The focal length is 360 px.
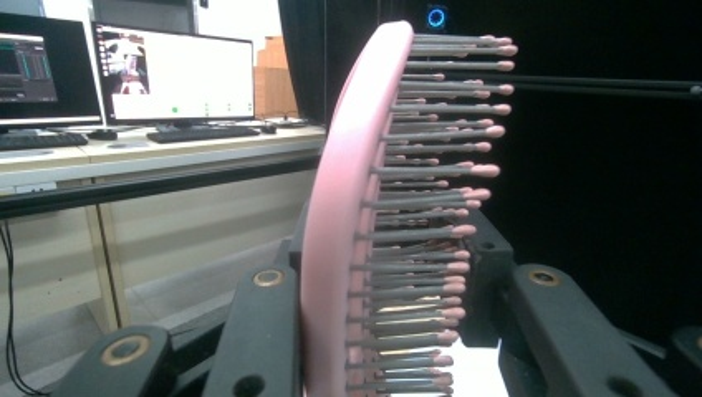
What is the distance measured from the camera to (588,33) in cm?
91.8

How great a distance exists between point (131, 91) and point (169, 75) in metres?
0.15

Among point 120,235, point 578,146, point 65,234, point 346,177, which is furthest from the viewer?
point 120,235

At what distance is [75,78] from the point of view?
125.2cm

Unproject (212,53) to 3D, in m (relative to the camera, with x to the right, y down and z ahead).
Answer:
(-0.574, -0.603, 1.492)

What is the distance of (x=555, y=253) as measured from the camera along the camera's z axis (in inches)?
41.93

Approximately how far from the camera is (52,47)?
3.907ft

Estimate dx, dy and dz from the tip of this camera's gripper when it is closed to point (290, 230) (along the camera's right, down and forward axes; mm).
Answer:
(-296, 152, 1609)

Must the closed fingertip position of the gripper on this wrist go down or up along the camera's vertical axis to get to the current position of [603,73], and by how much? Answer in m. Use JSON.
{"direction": "up", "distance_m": 0.326}

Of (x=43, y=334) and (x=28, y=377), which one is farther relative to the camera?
(x=43, y=334)

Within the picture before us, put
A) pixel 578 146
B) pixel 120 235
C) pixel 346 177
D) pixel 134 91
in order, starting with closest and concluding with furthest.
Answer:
pixel 346 177
pixel 578 146
pixel 120 235
pixel 134 91

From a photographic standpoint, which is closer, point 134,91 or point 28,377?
point 28,377

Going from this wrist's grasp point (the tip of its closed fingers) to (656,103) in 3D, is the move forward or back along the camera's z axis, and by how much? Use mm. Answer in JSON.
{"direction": "forward", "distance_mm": 736}

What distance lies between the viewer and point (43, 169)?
93.8cm

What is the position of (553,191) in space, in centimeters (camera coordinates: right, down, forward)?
(59.3, -2.0, 103.9)

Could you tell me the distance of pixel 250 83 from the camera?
164.4 cm

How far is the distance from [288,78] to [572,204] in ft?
5.10

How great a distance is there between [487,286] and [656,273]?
1125 mm

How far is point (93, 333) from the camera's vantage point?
132.7cm

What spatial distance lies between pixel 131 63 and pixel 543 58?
140.4 centimetres

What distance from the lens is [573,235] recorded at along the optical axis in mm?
1021

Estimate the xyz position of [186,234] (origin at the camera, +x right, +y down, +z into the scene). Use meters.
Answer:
(-0.624, 0.138, 1.362)

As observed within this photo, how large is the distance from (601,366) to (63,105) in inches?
64.56

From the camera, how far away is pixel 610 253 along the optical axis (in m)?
0.96

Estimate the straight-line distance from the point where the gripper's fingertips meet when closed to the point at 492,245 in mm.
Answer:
40

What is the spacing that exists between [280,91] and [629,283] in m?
1.77

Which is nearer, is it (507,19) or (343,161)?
(343,161)
